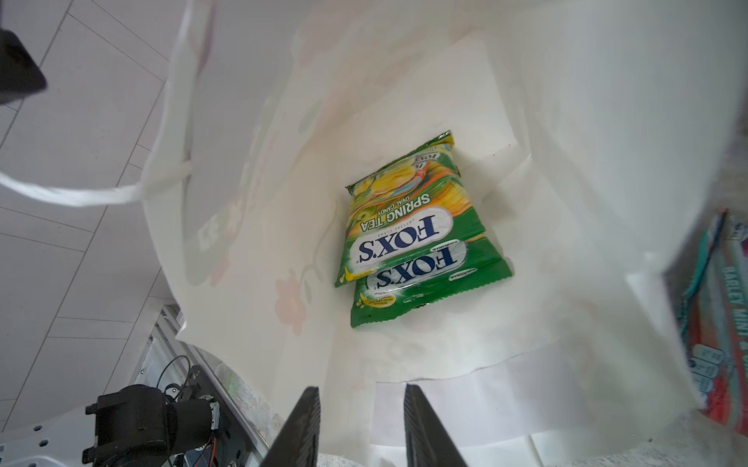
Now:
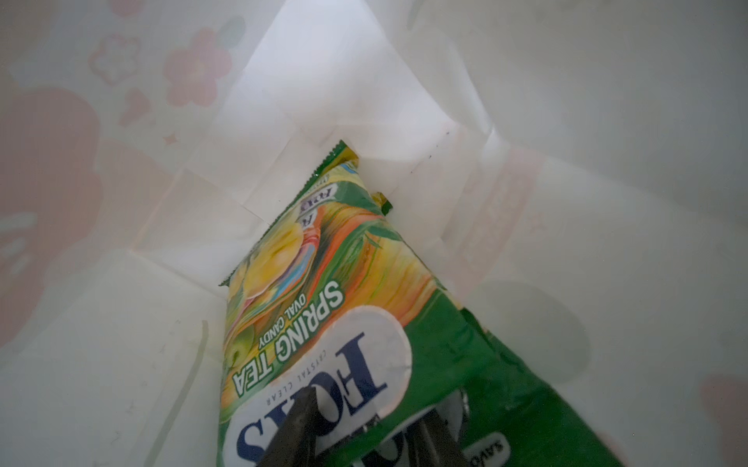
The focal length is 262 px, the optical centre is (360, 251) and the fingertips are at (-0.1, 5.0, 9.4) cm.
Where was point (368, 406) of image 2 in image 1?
[428, 238]
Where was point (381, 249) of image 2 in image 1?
[454, 187]
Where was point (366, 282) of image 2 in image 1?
[442, 198]
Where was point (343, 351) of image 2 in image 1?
[423, 219]
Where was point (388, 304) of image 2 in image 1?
[449, 208]
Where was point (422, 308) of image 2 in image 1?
[463, 212]
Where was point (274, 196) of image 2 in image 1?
[396, 146]
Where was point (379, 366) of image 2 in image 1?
[437, 226]
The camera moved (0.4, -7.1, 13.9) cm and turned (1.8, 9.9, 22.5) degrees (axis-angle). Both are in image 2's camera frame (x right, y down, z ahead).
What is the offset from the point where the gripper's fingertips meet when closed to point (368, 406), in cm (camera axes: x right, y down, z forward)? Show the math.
In image 1: (428, 238)
Lens distortion: small, but non-square pixels can throw off triangulation
Depth ≈ 8.1 cm
Right of the camera ≈ 0.3 cm
Down from the camera ≈ 4.5 cm
From the fingertips = (right, down, depth) − fingertips = (0.3, 4.5, 8.1) − (-0.1, 5.0, 9.4) = (0.4, -0.5, -1.3) cm
Is that point where the fingertips would close? maybe
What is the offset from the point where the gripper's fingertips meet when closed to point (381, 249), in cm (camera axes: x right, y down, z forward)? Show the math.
In image 1: (454, 187)
Lens distortion: small, but non-square pixels can throw off triangulation
Depth ≈ 10.6 cm
Right of the camera = (x − centre x) × depth / focal length = (381 − 360) × 10.6 / 262 = 0.8 cm
Down from the camera = (y − centre y) × depth / focal length = (249 − 251) × 10.6 / 262 = -0.1 cm
From the fingertips = (right, down, depth) − fingertips = (0.8, -0.1, 10.6) − (-0.1, 5.0, 9.4) = (0.9, -5.1, 1.2) cm
Is that point where the fingertips would close? no
